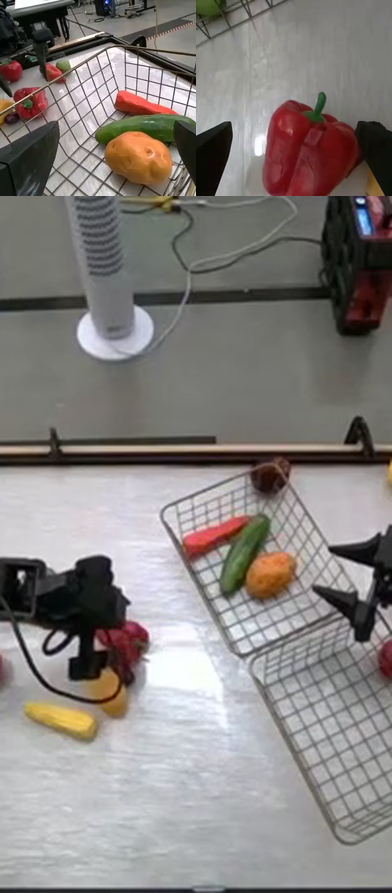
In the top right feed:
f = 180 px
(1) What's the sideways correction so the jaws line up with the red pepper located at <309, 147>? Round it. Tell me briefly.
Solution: Looks like 1 centimeter to the right.
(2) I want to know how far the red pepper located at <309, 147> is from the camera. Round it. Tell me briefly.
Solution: Close to 11 centimeters.
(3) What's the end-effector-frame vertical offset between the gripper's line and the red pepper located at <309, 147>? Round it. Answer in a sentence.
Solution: Nudge it 1 centimeter down.
